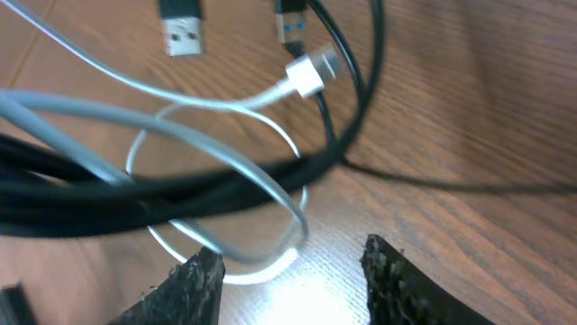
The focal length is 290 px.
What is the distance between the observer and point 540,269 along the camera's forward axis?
0.185m

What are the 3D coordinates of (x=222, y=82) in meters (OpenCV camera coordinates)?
(-0.073, -0.091, 0.337)

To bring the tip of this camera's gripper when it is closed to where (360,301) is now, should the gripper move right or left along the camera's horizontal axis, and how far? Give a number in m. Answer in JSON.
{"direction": "right", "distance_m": 0.058}

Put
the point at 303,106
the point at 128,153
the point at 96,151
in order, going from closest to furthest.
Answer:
the point at 303,106 < the point at 128,153 < the point at 96,151

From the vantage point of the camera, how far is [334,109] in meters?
0.269

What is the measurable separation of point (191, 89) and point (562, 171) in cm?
35.3

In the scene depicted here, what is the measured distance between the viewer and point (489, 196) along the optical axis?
204 mm

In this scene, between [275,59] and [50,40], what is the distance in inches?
20.46

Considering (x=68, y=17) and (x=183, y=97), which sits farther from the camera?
(x=68, y=17)

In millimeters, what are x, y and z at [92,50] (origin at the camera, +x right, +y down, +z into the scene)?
(-322, -185, 482)

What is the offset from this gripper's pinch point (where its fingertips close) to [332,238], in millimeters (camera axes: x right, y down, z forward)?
(39, 31, 152)

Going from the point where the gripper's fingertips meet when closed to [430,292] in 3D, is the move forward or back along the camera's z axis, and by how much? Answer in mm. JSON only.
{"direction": "back", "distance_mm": 33}

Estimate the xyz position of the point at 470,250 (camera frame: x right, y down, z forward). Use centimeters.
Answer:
(12.9, 6.2, 20.3)

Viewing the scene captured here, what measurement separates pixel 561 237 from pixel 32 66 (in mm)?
809

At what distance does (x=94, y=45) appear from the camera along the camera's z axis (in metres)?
0.482

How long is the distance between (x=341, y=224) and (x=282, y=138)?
0.099 meters

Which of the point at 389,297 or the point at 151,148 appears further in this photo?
the point at 151,148

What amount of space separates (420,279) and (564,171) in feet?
0.640

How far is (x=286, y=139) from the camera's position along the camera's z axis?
285 millimetres

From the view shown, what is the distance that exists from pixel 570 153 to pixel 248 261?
259 mm

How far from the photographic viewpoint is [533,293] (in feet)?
0.604

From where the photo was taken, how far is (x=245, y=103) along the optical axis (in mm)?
315

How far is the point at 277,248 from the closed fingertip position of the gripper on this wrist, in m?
0.179

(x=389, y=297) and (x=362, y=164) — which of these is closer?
(x=389, y=297)

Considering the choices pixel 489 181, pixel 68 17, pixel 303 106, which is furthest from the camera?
pixel 68 17

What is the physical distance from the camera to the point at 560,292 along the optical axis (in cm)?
17.9

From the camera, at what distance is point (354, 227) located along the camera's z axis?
241 millimetres
